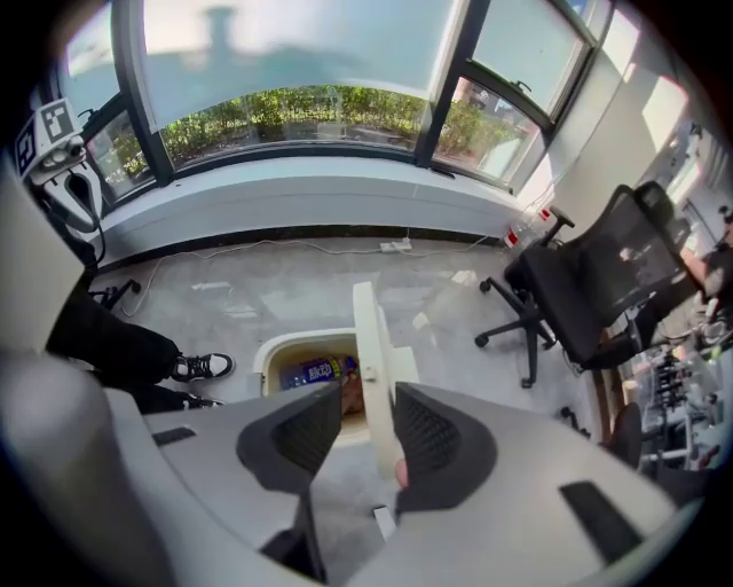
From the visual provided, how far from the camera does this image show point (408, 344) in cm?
73.3

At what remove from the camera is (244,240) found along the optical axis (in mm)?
873

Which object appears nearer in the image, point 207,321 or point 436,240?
point 207,321

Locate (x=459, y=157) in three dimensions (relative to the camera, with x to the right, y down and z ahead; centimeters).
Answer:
(65.3, -98.7, 95.5)

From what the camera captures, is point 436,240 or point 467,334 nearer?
point 467,334

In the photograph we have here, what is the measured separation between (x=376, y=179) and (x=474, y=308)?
2.776ft

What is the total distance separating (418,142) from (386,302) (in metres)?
0.964

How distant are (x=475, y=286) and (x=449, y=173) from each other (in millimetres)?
738

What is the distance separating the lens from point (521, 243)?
3.121ft

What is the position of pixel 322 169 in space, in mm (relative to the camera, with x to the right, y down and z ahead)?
(-218, -606, 705)

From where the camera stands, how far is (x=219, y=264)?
2.636 ft

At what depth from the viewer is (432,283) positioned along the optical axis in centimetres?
92.2

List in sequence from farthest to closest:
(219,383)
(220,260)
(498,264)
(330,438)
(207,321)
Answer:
(498,264), (220,260), (207,321), (219,383), (330,438)

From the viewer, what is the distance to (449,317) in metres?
0.830

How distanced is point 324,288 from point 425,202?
70.8 cm

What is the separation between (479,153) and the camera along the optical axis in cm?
91.4

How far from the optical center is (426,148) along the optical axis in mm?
780

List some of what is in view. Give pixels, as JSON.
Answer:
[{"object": "black office chair", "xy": [607, 276]}]
